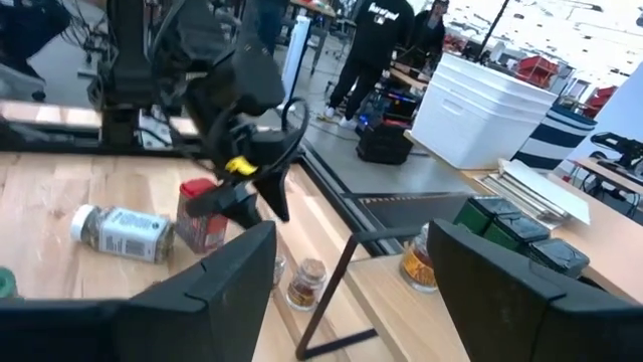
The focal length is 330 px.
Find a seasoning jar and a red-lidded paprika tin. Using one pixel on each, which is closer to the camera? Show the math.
Seasoning jar: pixel (126, 232), depth ≈ 38.4 cm
Red-lidded paprika tin: pixel (199, 230), depth ≈ 42.6 cm
Comparison: 38.4 < 42.6
Answer: seasoning jar
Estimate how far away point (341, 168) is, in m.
2.703
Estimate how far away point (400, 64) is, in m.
3.264
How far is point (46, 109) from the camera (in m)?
0.615
